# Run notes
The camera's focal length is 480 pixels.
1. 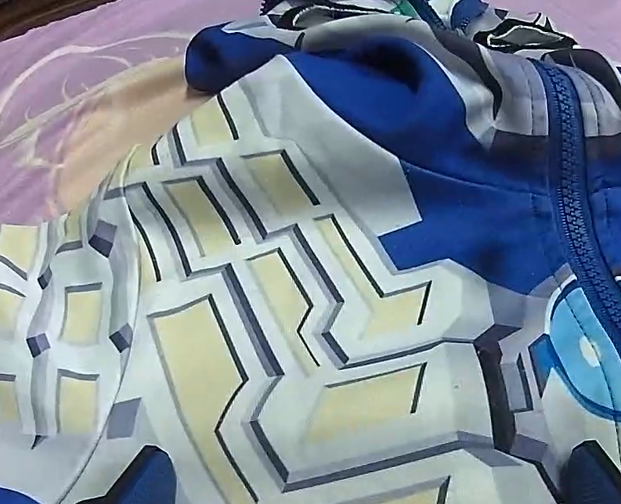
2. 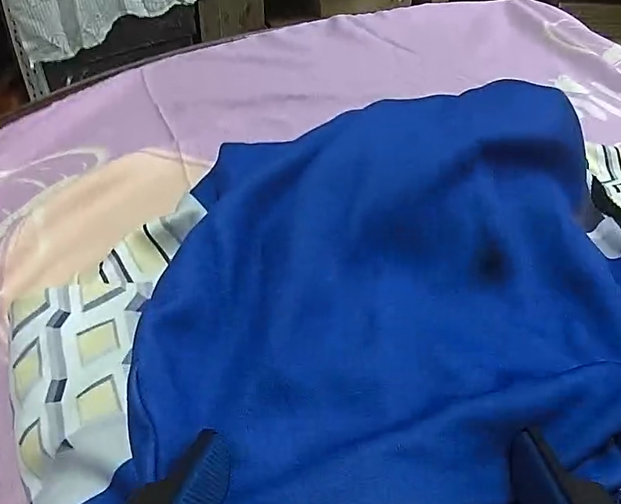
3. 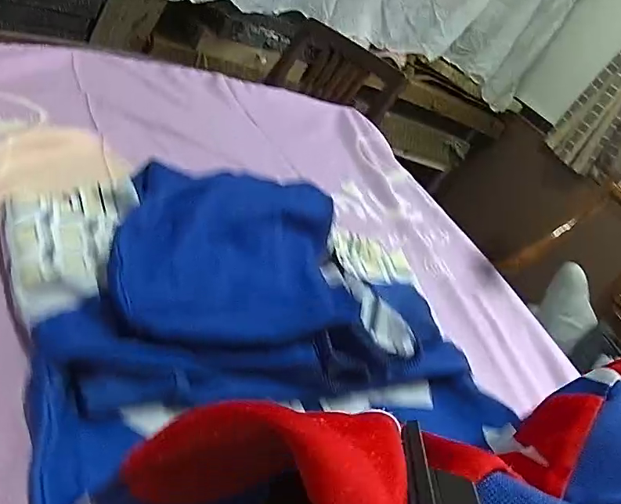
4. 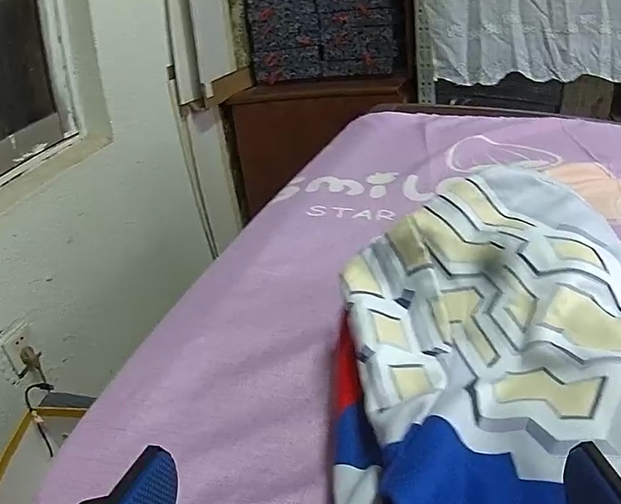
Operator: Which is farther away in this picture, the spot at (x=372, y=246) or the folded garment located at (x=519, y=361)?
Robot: spot at (x=372, y=246)
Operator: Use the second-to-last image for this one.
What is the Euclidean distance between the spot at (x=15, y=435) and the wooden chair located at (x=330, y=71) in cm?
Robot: 111.6
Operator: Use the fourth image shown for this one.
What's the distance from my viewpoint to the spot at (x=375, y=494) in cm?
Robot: 16.0
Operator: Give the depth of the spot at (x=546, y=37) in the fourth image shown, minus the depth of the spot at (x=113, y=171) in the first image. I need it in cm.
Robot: 93.0
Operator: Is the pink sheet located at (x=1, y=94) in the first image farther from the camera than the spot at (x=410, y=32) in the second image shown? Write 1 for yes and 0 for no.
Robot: 0
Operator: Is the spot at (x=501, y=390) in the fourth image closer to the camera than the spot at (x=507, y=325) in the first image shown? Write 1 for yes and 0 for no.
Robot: 0
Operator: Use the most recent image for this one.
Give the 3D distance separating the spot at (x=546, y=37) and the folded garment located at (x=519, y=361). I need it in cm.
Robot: 124.1
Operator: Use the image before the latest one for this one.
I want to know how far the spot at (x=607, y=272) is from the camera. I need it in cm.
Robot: 138.2
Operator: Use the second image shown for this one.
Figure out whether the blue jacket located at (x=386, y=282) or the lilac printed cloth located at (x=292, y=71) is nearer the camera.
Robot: blue jacket
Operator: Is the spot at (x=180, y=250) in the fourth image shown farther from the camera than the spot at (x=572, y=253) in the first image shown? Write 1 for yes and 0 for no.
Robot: 1
